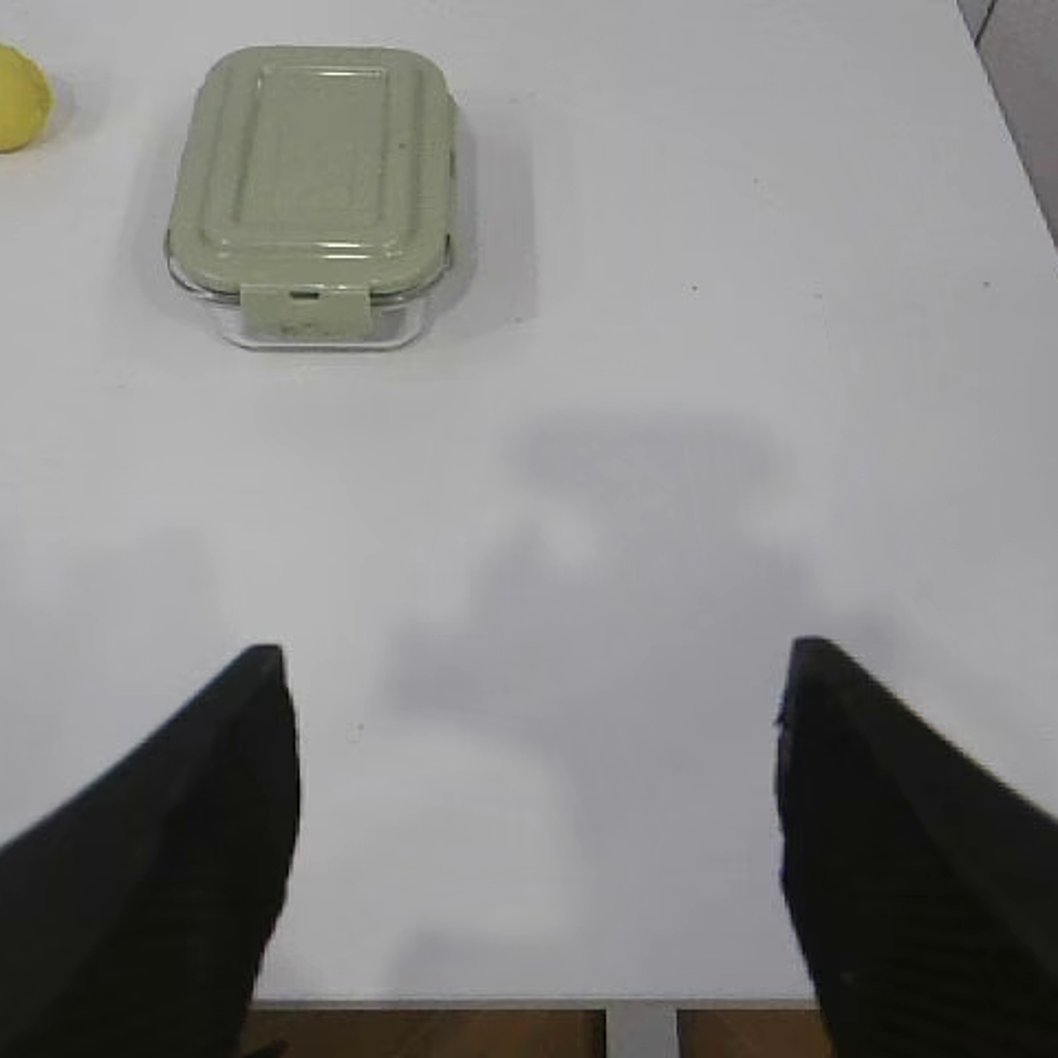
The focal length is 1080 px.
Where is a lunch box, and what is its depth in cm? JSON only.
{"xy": [309, 197], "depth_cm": 41.5}
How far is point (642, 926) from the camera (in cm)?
33.2
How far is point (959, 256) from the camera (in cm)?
50.6
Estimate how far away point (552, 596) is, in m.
0.39
